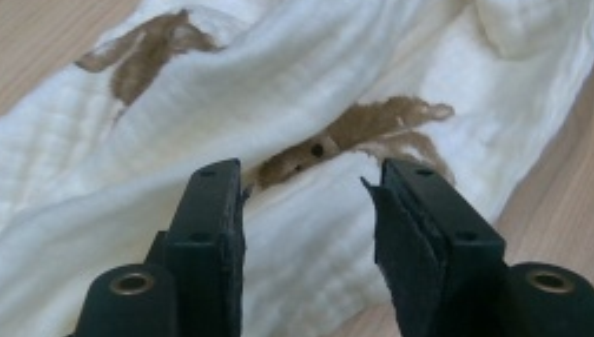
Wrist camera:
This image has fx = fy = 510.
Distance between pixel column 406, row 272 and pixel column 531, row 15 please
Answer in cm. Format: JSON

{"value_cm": 14}

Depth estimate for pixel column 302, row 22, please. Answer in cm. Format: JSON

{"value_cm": 15}

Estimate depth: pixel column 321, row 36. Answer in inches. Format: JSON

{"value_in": 6}

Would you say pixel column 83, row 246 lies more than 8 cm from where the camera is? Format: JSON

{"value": true}

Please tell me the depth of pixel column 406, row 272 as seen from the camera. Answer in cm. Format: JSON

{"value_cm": 9}

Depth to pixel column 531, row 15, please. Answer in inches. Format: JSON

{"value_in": 8}

